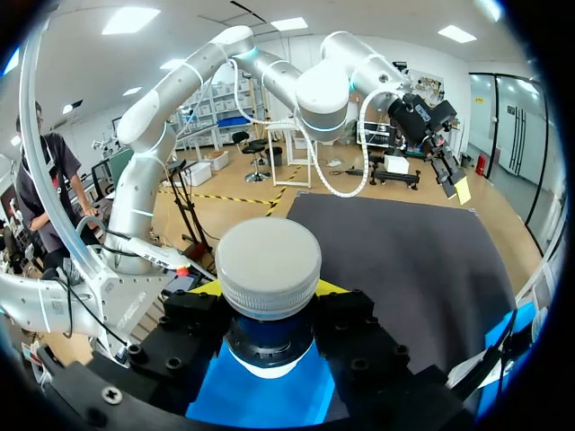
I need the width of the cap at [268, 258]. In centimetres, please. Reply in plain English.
The cap at [268, 258] has a width of 4.2 centimetres.
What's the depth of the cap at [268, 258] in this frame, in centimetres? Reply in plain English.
Looking through the camera, the cap at [268, 258] is about 7.5 centimetres away.
